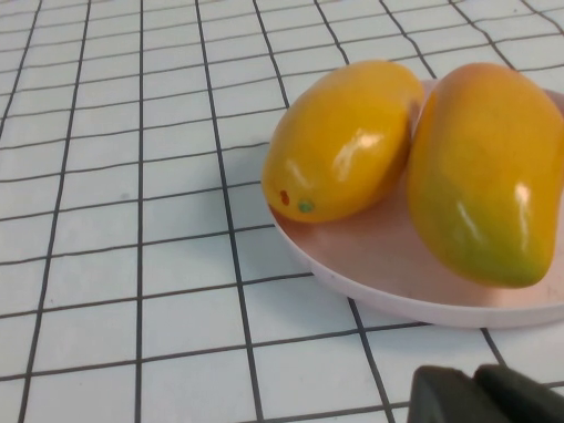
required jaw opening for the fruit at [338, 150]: 61 mm
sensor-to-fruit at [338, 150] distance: 297 mm
